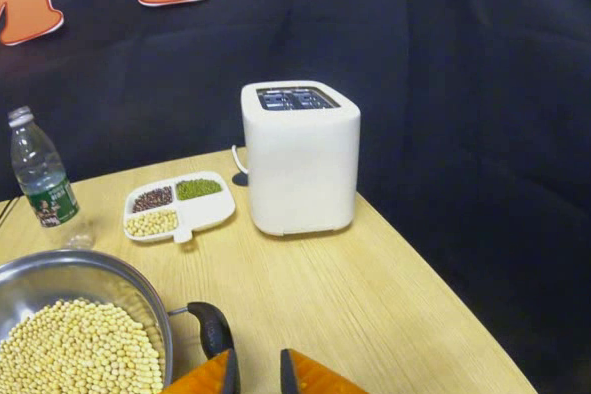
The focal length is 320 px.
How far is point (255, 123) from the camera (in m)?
0.30
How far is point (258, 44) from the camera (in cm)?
59.3
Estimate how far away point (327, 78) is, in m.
0.66
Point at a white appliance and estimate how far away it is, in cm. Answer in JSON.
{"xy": [299, 116], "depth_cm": 28.9}
